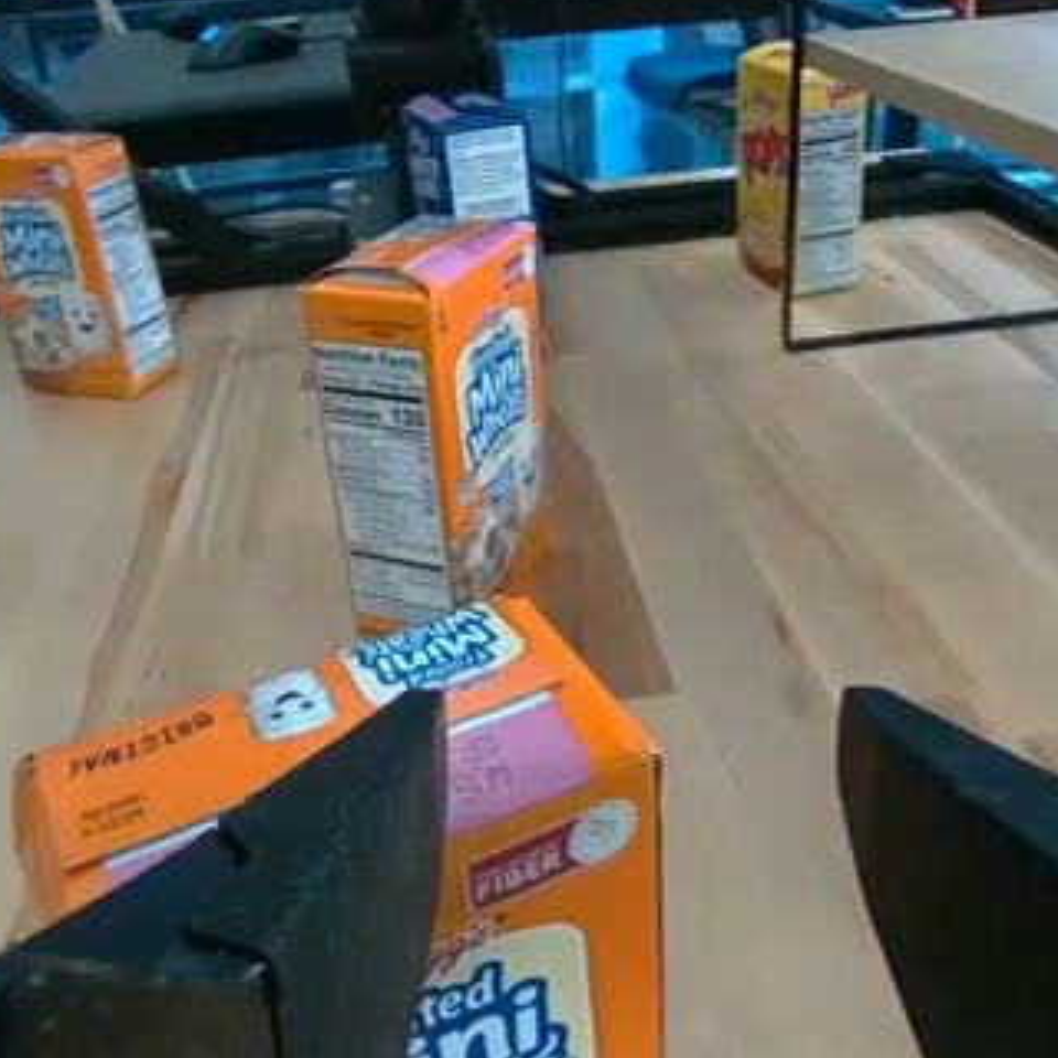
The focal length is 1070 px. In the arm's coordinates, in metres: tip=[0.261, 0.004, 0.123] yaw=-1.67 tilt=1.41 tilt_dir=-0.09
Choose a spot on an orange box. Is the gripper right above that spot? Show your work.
Orange box: pixel (547, 861)
Where the gripper would land: below the picture
Offset right in the picture ≈ -0.014 m
Offset up in the picture ≈ 0.009 m
Picture right, in the arm's axes = (cos(yaw), sin(yaw)) = (cos(-1.67), sin(-1.67)) = (-0.099, -0.995)
Picture up, in the arm's axes = (-sin(yaw), cos(yaw)) = (0.995, -0.099)
Move = offset right * picture right + offset up * picture up = -0.014 * (-0.099, -0.995) + 0.009 * (0.995, -0.099) = (0.010, 0.013) m
Goal = tip + move = (0.261, 0.004) + (0.010, 0.013) = (0.271, 0.017) m
Length of the move = sqrt(0.010^2 + 0.013^2) = 0.016 m
Lined up (within 0.02 m)? 0.016 < 0.02, so yes
